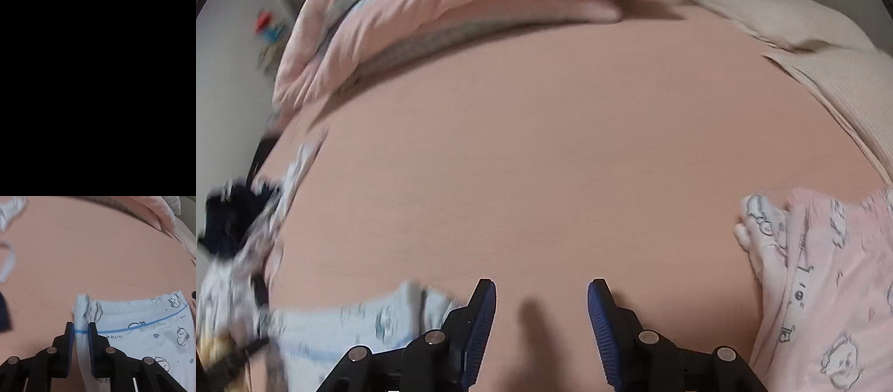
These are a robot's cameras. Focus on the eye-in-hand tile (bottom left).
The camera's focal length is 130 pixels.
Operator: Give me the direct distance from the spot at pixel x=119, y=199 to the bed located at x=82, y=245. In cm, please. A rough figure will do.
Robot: Approximately 34 centimeters.
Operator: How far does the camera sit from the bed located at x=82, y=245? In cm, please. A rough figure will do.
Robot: I'd estimate 24 centimeters.
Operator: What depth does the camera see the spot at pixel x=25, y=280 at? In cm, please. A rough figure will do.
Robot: 16 centimeters.
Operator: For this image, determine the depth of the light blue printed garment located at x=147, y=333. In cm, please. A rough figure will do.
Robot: I'd estimate 16 centimeters.
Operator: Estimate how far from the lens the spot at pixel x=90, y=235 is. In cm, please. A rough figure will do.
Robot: About 28 centimeters from the camera.
